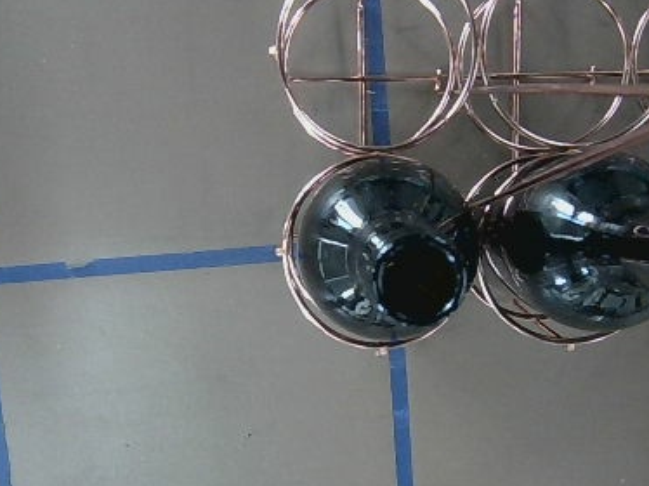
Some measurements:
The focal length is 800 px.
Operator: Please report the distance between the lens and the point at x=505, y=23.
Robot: 45.7 cm.
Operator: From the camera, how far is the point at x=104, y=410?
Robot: 48.2 cm.
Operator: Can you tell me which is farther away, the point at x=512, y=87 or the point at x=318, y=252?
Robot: The point at x=512, y=87.
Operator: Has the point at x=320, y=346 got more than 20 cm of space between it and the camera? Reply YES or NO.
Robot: YES.
